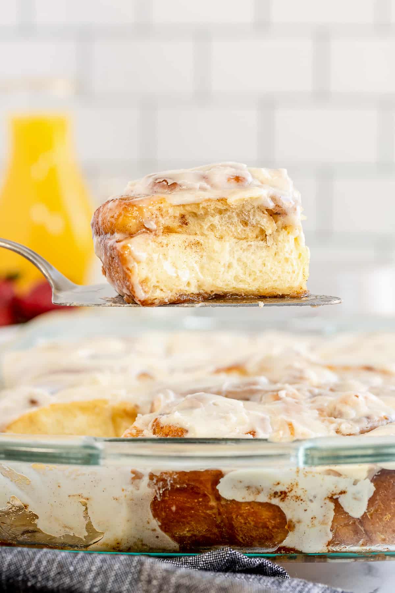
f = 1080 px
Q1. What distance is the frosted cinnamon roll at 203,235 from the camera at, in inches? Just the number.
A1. 17.0

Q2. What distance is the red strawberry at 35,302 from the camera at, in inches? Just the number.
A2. 26.4

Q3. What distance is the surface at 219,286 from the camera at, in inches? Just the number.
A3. 17.1

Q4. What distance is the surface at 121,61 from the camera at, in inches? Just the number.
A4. 34.1

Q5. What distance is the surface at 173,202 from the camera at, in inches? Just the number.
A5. 16.5

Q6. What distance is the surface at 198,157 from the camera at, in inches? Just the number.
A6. 34.7

